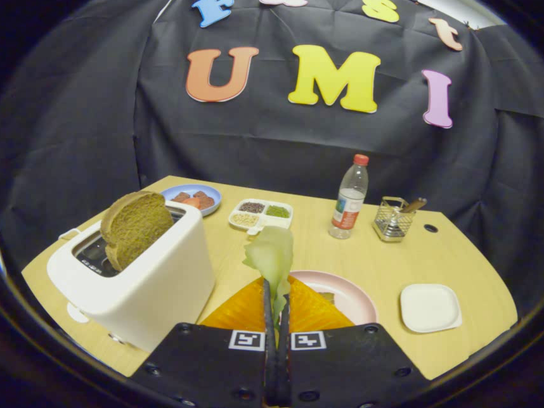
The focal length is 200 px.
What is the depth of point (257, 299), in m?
0.104
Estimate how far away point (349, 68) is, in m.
0.665
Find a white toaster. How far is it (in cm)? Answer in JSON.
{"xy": [146, 285], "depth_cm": 12.1}
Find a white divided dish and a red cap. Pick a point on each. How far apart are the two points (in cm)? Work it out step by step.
White divided dish: pixel (260, 214), depth ≈ 53.1 cm
Red cap: pixel (361, 160), depth ≈ 42.6 cm
Offset across the image ≈ 27.5 cm
Depth offset = 53.1 - 42.6 = 10.5 cm
Distance = sqrt(offset across the image^2 + depth offset^2) = sqrt(27.5^2 + 10.5^2) = 29.4 cm
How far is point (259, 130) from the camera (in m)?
0.777
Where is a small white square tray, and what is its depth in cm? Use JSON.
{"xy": [430, 307], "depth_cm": 23.9}
